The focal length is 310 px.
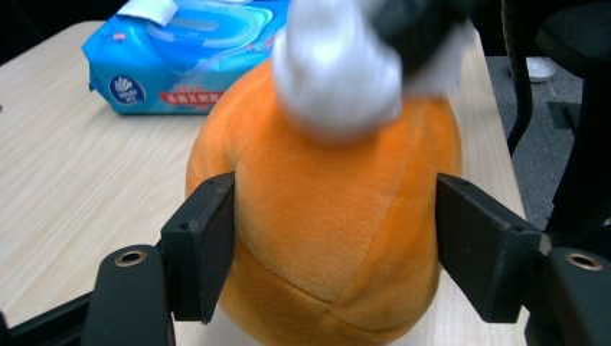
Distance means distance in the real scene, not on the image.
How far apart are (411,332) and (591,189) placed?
0.320m

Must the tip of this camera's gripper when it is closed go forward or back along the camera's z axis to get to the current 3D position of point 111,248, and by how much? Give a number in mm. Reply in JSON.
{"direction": "forward", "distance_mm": 91}

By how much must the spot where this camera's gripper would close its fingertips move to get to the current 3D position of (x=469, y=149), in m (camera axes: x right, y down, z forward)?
(0.114, -0.026, 0.122)

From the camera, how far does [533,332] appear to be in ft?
0.197

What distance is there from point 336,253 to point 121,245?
18.6 cm

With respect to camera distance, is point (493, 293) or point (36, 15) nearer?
point (493, 293)

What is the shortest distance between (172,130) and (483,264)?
27.6 cm

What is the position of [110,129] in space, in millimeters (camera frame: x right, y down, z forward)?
(-186, -42, 296)

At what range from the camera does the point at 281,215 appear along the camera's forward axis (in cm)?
7.8

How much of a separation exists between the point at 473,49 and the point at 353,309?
1.153ft

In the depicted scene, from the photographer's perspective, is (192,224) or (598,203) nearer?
(192,224)

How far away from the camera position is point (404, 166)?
0.279 ft

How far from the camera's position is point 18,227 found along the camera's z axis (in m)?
0.225

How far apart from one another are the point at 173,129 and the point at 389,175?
10.04 inches

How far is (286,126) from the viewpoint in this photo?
0.083 meters

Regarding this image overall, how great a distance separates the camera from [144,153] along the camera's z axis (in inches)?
10.54

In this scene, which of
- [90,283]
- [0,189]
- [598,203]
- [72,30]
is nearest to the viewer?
[90,283]

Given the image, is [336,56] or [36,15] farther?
[36,15]

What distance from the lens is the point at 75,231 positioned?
21.7cm

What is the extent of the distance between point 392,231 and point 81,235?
8.83 inches

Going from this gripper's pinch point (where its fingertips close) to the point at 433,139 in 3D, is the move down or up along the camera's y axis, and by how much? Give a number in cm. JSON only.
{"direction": "up", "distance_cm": 1.8}

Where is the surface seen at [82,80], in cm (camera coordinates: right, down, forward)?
(-26.5, -11.1, 36.9)

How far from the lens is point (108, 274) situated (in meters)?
0.058

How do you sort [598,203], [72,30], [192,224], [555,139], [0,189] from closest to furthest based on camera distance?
[192,224] < [0,189] < [598,203] < [72,30] < [555,139]

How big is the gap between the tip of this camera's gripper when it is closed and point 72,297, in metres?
0.177

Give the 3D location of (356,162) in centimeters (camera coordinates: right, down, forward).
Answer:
(1.3, -0.3, 7.9)

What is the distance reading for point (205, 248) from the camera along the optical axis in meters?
0.067
